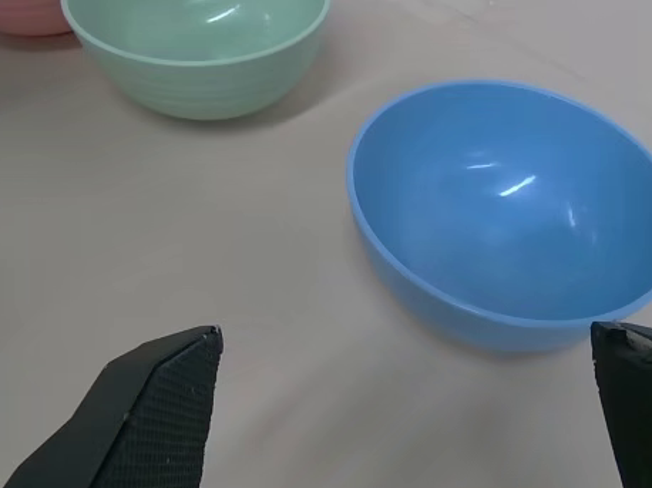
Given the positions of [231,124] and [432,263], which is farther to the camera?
[231,124]

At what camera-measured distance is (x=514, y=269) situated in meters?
0.253

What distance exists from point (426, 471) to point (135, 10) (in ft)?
0.953

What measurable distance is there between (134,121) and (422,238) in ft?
0.561

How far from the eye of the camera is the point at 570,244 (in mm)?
260

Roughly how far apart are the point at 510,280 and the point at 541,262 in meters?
0.020

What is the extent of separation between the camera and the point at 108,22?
0.314 m

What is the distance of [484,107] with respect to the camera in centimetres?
26.1

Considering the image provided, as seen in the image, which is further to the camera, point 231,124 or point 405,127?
point 231,124

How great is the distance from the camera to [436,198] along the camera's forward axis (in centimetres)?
26.5

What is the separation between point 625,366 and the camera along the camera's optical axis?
0.276 feet

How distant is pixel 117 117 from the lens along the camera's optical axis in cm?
31.7

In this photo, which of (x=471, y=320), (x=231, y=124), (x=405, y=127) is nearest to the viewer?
(x=471, y=320)

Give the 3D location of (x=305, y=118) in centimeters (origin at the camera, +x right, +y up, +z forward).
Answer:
(-1.1, 7.0, 32.2)

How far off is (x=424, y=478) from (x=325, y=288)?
93 millimetres

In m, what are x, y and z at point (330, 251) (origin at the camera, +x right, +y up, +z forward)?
(0.003, -0.003, 0.267)

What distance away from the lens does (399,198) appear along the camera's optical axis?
0.256m

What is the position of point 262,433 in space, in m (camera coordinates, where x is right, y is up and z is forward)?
(-0.024, -0.072, 0.211)

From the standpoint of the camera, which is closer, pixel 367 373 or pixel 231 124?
pixel 367 373

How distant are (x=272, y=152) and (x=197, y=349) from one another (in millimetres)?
224

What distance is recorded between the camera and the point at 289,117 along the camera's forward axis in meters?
0.322

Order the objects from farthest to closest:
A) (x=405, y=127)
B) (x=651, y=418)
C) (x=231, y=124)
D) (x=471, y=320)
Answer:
(x=231, y=124) > (x=405, y=127) > (x=471, y=320) > (x=651, y=418)

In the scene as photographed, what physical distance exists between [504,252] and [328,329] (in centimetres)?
9.1
